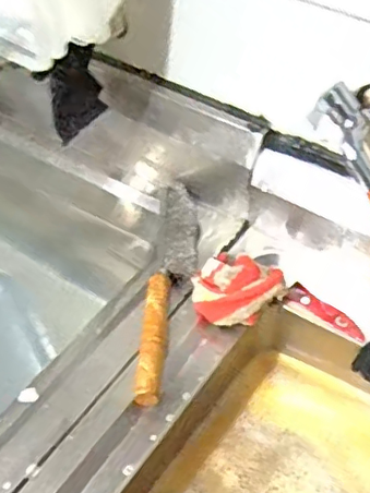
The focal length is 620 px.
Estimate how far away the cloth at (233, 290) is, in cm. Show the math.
Edge pixels: (192, 289), (284, 289)
Physical span ≈ 10.2 cm
Apparent span = 284 - 192 = 92 px
Depth = focal length × physical span / apparent span = 620 × 10.2 / 92 = 68.7 cm
